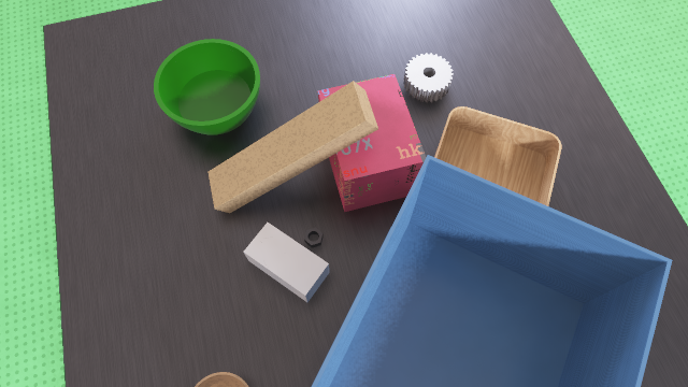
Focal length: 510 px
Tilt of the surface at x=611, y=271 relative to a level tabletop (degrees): 90
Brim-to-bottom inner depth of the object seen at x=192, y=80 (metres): 0.033
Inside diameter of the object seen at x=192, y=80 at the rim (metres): 0.098
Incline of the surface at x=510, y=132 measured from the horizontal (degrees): 90
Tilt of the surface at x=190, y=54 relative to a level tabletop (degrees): 78
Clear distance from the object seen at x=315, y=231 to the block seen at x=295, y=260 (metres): 0.010
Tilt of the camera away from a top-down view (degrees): 24
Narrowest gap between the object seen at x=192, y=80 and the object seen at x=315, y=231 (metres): 0.133
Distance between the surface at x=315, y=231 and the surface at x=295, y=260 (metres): 0.044
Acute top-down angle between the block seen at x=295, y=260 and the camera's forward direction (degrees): 55
